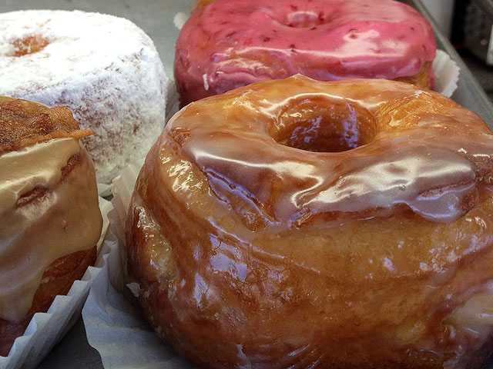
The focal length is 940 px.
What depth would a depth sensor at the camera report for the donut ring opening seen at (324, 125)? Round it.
From the viewpoint of this photo, the donut ring opening seen at (324, 125) is 24 cm away.
